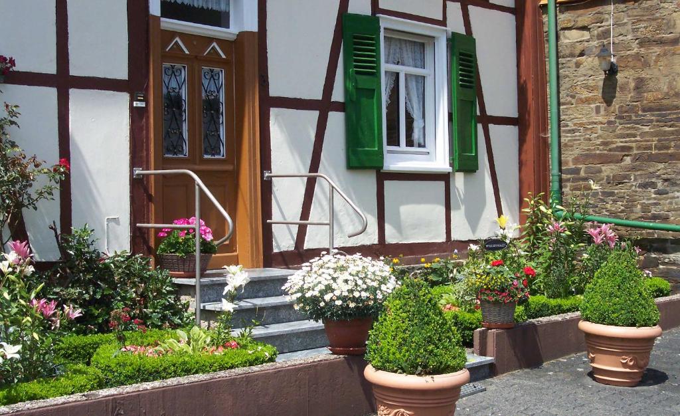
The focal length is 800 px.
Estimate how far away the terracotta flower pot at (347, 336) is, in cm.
549.2
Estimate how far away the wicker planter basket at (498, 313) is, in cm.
685.2
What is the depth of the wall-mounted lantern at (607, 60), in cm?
1022.7
